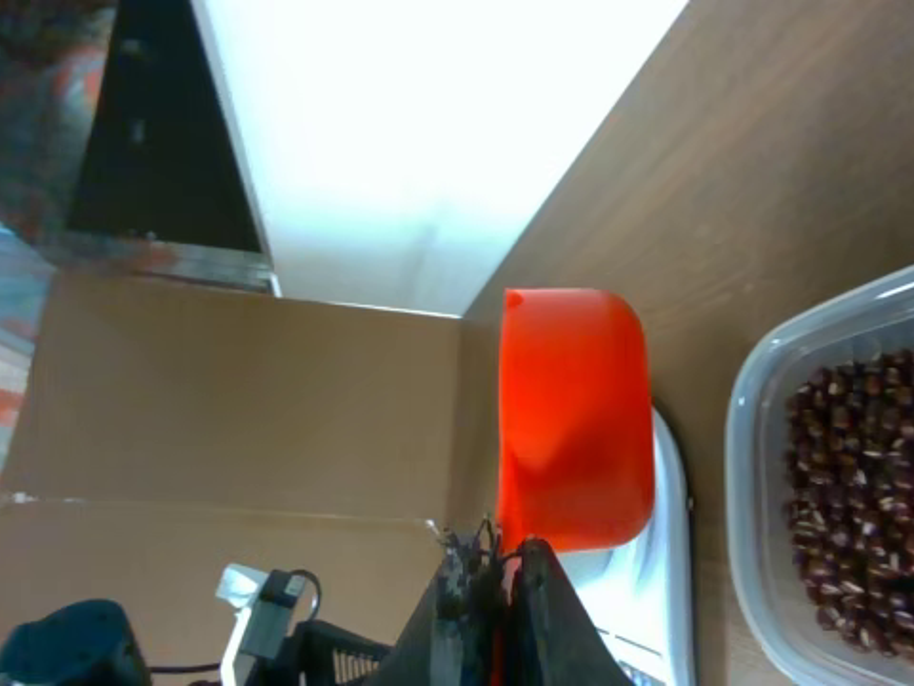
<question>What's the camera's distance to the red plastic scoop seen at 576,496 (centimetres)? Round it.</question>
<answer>11 cm</answer>
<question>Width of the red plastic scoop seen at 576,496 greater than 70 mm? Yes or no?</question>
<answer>No</answer>
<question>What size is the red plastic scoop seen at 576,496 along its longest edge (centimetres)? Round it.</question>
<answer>5 cm</answer>
